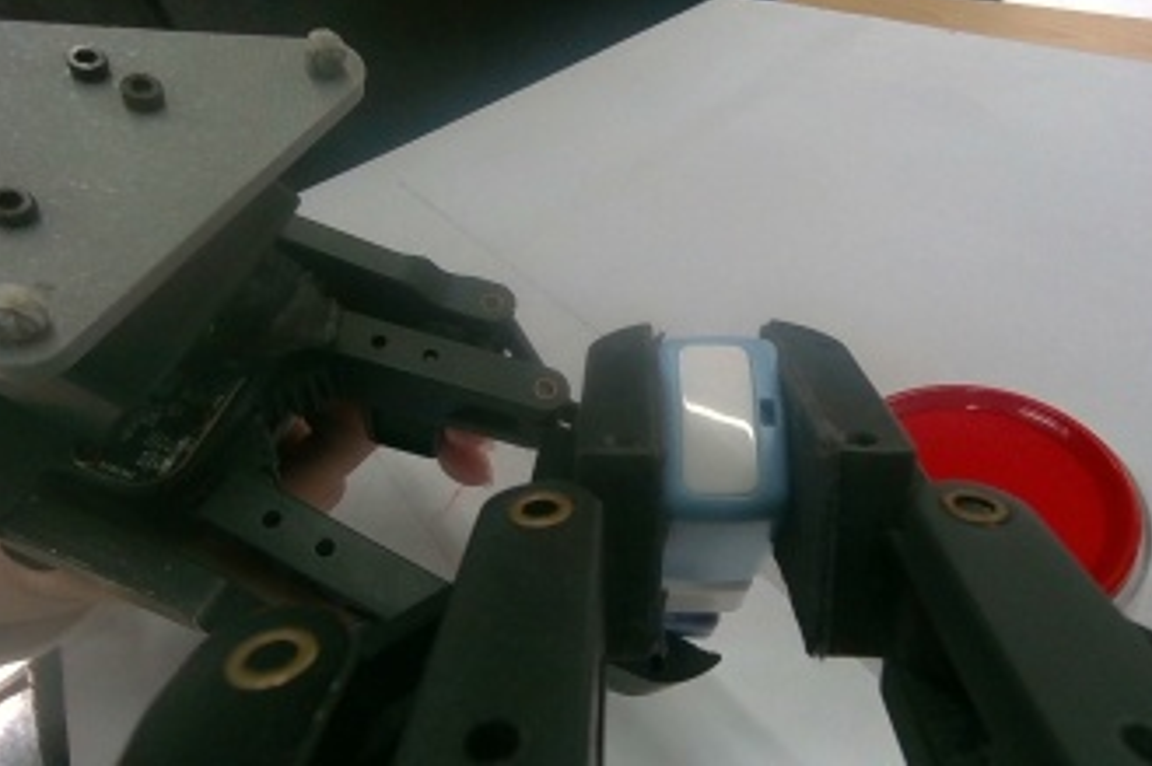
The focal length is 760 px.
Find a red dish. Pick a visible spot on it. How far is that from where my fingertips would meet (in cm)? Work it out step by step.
Where the fingertips would meet: at (703, 389), depth ≈ 11.2 cm
Red dish: at (996, 442), depth ≈ 20.3 cm
Forward = object depth - fingertip depth = 20.3 - 11.2 = 9.1 cm
Right of the fingertips ≈ 8.6 cm
Down from the fingertips ≈ 2.0 cm
Distance = sqrt(forward^2 + right^2 + down^2) = sqrt(9.1^2 + 8.6^2 + 2.0^2) = 12.7 cm
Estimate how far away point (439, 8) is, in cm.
99.3
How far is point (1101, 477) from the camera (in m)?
0.187
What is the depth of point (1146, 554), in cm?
17.9
